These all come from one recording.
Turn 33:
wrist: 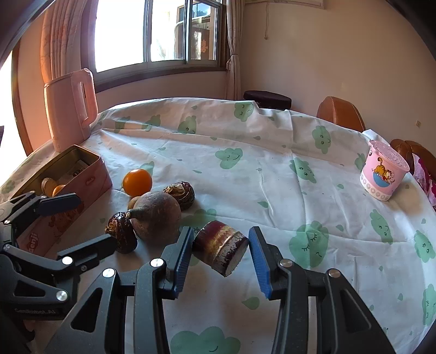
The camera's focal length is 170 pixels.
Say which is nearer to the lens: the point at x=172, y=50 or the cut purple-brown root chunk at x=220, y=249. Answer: the cut purple-brown root chunk at x=220, y=249
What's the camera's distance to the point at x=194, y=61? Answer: 1444 millimetres
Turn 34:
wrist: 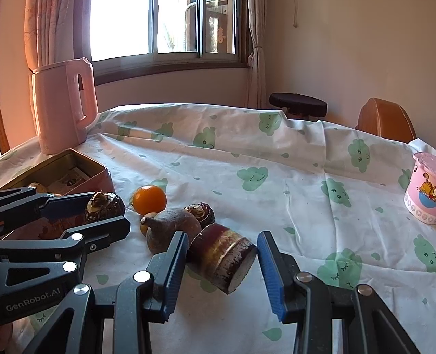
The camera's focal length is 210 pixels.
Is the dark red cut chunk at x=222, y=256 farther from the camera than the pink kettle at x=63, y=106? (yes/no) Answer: no
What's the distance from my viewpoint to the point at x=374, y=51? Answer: 1422 millimetres
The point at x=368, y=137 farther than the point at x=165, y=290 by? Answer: 247 millimetres
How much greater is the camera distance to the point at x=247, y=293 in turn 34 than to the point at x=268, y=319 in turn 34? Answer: 21 millimetres
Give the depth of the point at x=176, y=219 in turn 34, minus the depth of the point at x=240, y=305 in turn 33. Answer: 54 millimetres
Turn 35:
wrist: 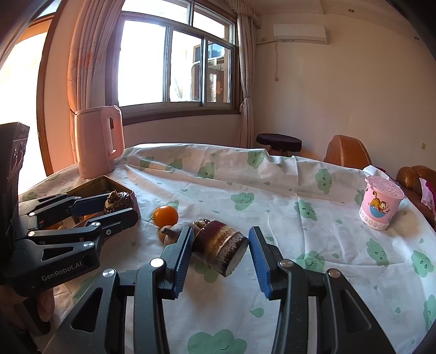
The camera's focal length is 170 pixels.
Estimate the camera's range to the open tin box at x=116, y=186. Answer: 286 millimetres
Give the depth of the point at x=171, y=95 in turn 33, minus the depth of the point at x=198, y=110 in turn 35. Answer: -259 millimetres
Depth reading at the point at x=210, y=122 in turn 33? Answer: 327 millimetres
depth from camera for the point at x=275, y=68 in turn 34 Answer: 2179 millimetres
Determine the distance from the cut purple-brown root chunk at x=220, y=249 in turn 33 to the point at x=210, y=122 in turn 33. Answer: 286 millimetres
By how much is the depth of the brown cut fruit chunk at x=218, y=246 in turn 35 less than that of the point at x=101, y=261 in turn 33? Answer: 23 millimetres
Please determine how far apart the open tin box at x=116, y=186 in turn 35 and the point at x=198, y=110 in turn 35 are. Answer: 1585 millimetres
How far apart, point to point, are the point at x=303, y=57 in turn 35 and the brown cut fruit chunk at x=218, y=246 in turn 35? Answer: 2660 millimetres
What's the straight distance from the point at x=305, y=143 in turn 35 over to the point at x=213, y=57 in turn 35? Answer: 1695 millimetres
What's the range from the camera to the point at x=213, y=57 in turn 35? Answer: 1624 millimetres
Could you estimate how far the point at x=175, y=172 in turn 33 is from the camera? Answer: 228 millimetres
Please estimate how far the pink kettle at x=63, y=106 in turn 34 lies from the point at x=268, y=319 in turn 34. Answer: 528 millimetres
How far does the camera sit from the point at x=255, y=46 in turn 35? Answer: 1781 millimetres
